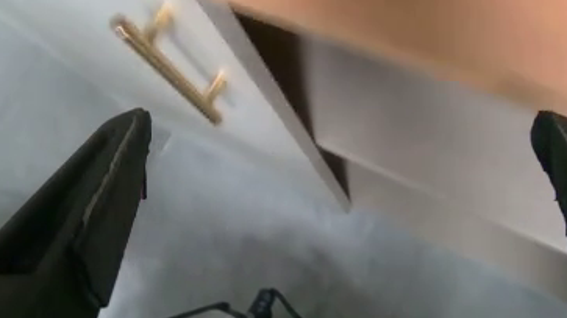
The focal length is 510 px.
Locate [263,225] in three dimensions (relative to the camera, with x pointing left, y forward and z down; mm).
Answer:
(37, 985, 126)

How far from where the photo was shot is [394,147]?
52.8cm

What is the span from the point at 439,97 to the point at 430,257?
0.438 meters

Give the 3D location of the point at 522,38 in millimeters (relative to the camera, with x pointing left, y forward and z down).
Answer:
(-74, 153, -37)

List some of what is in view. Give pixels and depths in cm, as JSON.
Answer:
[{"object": "gold handle", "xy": [169, 67], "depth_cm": 32.2}]

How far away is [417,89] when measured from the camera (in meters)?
0.538

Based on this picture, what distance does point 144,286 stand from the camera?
3.366ft

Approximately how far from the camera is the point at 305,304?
927 millimetres

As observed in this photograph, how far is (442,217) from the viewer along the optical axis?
0.749 meters

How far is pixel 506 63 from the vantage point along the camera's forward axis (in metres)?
0.153

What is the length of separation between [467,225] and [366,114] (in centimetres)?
30.2

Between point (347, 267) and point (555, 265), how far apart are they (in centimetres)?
34.6

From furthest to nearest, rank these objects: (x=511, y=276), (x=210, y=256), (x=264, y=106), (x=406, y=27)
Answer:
(x=210, y=256)
(x=511, y=276)
(x=264, y=106)
(x=406, y=27)

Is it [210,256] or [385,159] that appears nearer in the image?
[385,159]

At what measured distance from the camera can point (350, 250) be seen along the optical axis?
92.7cm

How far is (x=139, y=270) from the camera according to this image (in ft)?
3.408

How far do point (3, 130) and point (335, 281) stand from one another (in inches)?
22.81

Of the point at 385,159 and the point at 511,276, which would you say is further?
the point at 511,276
